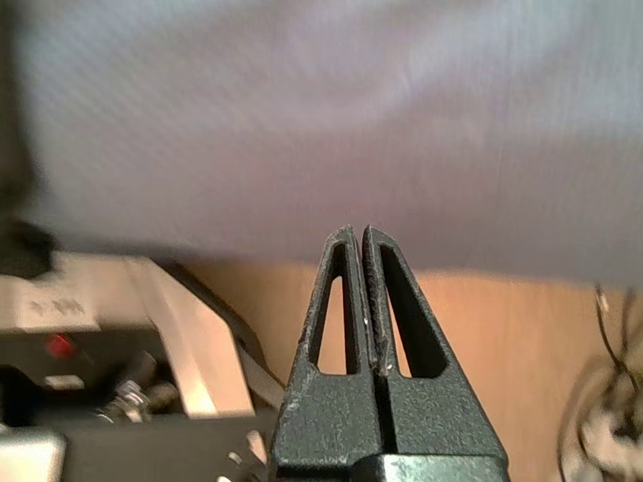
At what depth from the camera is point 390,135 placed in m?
0.215

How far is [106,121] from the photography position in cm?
21.2

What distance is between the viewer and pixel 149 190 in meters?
0.231

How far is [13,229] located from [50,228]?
0.020 meters

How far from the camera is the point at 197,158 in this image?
0.221m

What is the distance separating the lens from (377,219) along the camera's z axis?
0.772ft

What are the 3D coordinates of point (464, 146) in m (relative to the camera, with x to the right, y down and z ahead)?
(0.073, -0.048, 0.218)

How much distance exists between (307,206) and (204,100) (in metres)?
0.074

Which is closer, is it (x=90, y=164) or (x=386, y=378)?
(x=386, y=378)

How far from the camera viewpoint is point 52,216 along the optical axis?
24.3 cm

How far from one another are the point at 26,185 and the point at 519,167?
264mm

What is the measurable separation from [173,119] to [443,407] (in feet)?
0.613

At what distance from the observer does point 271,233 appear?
9.50 inches

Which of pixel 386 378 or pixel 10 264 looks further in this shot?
pixel 10 264

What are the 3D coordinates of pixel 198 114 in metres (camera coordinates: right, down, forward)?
(-0.059, -0.061, 0.208)

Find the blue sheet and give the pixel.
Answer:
(361, 120)

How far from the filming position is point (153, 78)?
0.657 feet
